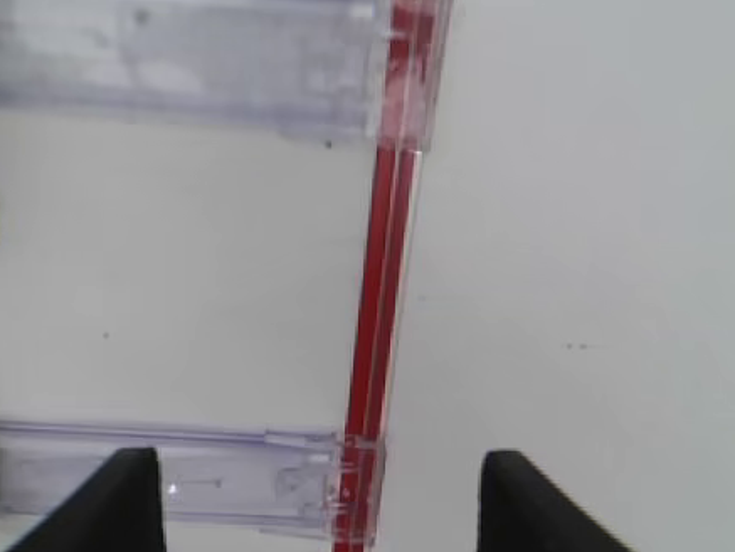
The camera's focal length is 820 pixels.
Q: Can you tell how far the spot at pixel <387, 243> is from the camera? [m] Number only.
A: 0.219
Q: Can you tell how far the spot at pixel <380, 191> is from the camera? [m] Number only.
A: 0.213
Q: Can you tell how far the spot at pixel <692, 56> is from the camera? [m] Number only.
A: 0.202
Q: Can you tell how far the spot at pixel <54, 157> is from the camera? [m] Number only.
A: 0.203
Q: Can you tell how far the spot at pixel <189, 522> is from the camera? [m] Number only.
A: 0.259
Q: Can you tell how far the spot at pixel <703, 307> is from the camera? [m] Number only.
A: 0.234
